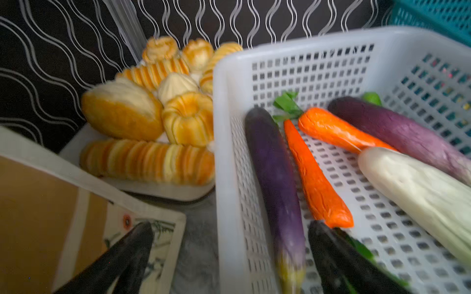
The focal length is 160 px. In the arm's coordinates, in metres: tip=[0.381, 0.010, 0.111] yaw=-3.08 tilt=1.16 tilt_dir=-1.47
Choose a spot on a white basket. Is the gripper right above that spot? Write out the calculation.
White basket: at (229, 157)
Spot straight below the gripper: (229, 232)
Error right in the picture ≈ 0.000 m
Error up in the picture ≈ 0.046 m
Picture right, in the arm's axes = (cos(yaw), sin(yaw)) = (cos(-3.08), sin(-3.08)) = (-0.998, -0.062)
Picture up, in the arm's axes = (-sin(yaw), cos(yaw)) = (0.062, -0.998)
Move = error right × picture right + error up × picture up = 0.000 × (-0.998, -0.062) + 0.046 × (0.062, -0.998) = (0.003, -0.046) m
New position = tip + move = (0.381, 0.010) + (0.003, -0.046) = (0.384, -0.036) m
Distance to move = √(0.003² + (-0.046)²) = 0.046 m
Lined up (within 0.02 m)? 0.046 ≥ 0.02, so no
